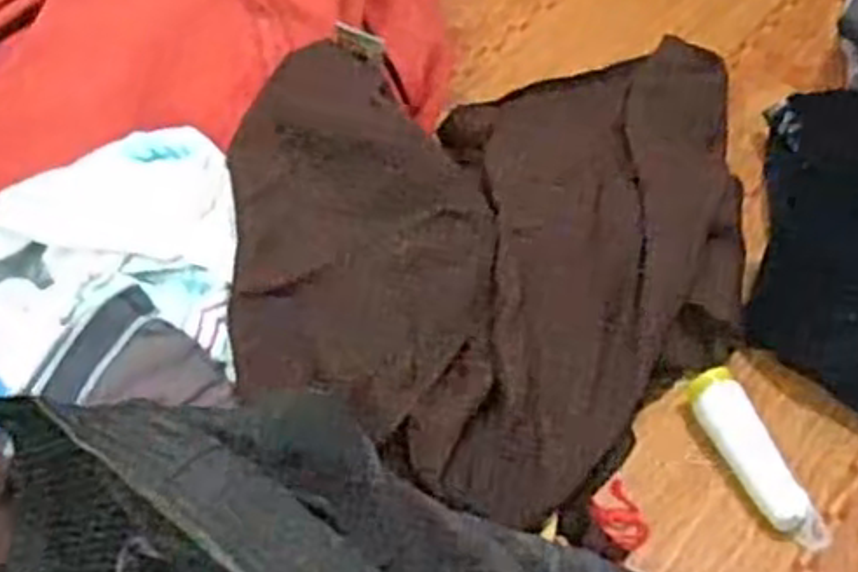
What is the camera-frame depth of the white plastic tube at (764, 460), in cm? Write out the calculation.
Edges: (704, 372), (813, 550)
Physical size parallel to the image plane ~ 15.1 cm
Size in pixels = sqrt((813 - 704)**2 + (550 - 372)**2) = 209 px
Focal length ~ 1090 px
Distance = focal length * physical size / size in pixels = 1090 * 15.1 / 209 = 78.8 cm
